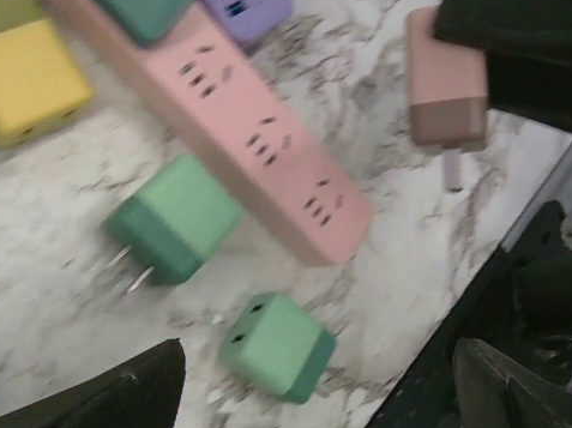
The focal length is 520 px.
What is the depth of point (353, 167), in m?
0.323
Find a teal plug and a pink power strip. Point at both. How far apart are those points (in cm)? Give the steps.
Teal plug: at (277, 348), depth ~ 25.0 cm
Pink power strip: at (192, 78), depth ~ 23.0 cm
Difference in the image plane ~ 12.7 cm
Depth difference = 25.0 - 23.0 = 2.0 cm
Distance = sqrt(difference in the image plane**2 + depth difference**2) = sqrt(12.7**2 + 2.0**2) = 12.9 cm
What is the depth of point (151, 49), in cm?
21.9
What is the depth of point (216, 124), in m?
0.236
